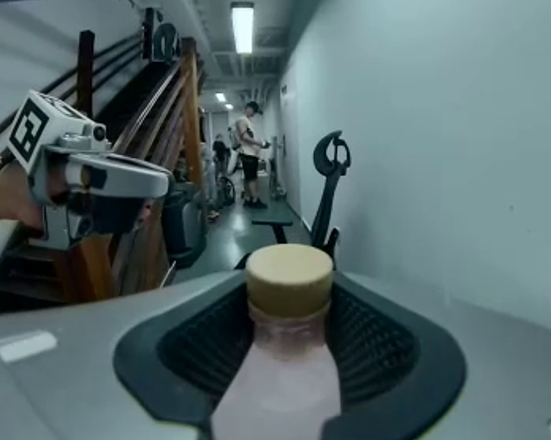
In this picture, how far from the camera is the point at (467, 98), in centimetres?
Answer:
approx. 48.0 centimetres
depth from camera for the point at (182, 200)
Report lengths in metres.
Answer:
approx. 2.192 metres
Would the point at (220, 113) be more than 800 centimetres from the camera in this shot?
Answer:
no
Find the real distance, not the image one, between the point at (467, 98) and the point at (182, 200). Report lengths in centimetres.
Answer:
approx. 221.6 centimetres
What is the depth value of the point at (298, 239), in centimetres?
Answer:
approx. 280.2 centimetres
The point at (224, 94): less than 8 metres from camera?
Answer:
yes
